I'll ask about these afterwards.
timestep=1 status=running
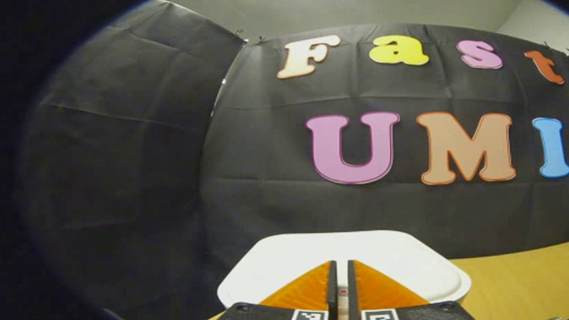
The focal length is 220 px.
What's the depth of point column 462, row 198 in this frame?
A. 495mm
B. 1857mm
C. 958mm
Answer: A
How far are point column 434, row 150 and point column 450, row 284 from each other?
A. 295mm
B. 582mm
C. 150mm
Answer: B
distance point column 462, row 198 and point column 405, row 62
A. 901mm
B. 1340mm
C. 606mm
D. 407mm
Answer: C
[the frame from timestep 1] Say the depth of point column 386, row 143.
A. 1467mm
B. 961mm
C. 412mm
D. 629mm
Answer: D
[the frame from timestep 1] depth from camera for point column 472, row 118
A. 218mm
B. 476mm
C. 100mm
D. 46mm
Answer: B
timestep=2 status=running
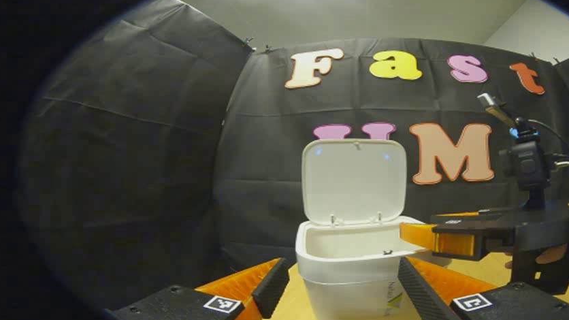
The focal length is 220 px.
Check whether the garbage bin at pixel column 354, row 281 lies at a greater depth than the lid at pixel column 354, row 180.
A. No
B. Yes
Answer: A
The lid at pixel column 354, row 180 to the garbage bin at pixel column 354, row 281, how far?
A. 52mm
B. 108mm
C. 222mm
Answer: C
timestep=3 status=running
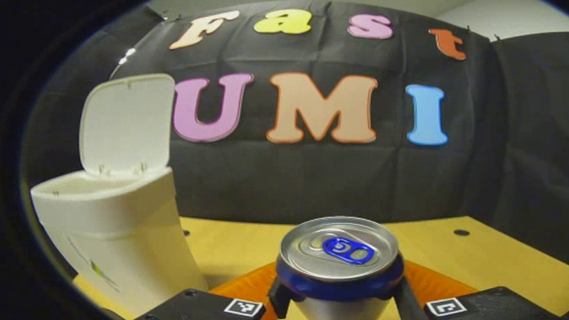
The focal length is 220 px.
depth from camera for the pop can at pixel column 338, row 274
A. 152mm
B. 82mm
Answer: B
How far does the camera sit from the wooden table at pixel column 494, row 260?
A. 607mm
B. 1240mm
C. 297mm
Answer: C
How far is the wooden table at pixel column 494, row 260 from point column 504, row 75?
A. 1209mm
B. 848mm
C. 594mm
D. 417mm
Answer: B
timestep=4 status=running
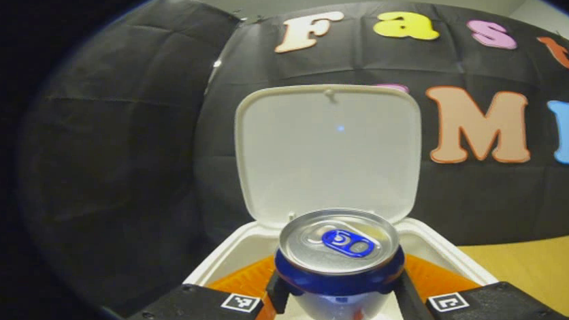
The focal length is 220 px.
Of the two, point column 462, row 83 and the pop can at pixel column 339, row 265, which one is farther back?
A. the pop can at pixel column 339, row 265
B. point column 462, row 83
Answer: B
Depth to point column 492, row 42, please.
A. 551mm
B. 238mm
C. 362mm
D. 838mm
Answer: C
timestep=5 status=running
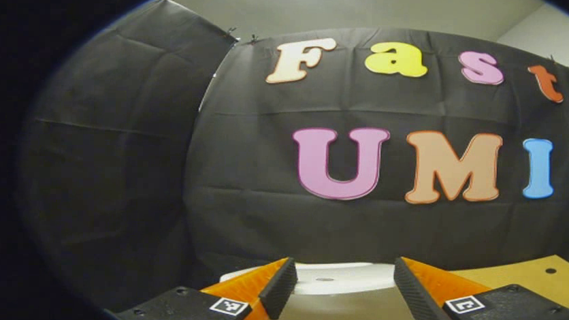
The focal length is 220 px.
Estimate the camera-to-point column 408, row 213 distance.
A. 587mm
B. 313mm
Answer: A
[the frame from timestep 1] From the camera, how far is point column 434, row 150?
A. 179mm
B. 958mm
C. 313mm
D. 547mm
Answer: D
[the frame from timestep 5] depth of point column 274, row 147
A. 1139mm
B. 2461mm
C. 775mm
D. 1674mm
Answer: C
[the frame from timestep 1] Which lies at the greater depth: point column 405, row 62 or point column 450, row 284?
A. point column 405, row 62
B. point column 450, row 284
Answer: A
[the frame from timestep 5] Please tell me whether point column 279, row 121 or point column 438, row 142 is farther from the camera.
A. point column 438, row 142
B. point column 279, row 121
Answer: B
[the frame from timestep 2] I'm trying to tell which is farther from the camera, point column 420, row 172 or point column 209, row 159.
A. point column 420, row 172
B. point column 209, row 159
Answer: B
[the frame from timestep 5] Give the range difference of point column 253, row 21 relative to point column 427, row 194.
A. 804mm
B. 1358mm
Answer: B
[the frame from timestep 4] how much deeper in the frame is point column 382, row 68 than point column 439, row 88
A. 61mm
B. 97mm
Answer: B
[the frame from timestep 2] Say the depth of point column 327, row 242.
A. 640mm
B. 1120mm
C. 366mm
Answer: C
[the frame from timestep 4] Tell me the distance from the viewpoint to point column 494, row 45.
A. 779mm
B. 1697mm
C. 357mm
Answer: C
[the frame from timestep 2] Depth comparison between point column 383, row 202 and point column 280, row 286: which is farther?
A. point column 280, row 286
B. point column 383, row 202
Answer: B
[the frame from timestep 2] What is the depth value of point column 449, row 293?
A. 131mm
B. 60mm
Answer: B
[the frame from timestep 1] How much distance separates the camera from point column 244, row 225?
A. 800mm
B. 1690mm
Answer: A
